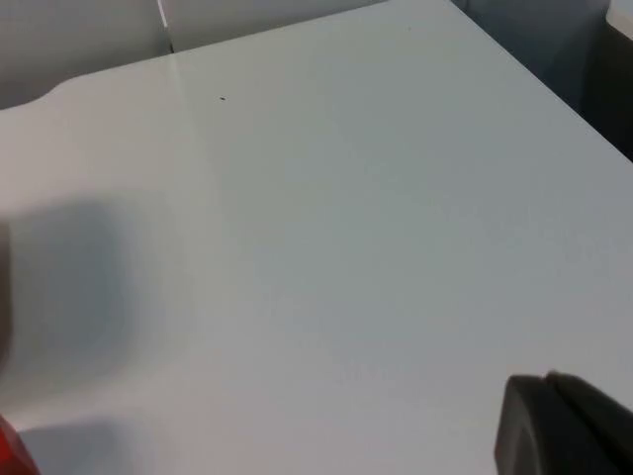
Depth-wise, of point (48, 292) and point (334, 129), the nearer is point (48, 292).
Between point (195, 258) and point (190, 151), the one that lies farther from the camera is point (190, 151).
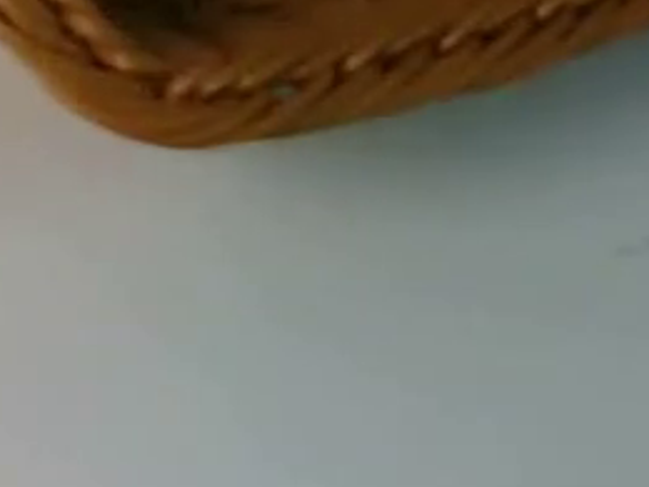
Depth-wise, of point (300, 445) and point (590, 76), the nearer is point (300, 445).
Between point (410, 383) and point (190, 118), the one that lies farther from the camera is point (410, 383).
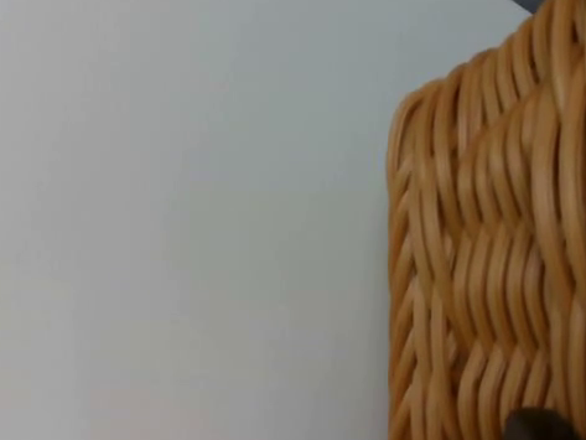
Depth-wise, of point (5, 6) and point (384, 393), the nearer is point (5, 6).
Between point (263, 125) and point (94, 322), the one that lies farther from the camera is point (263, 125).
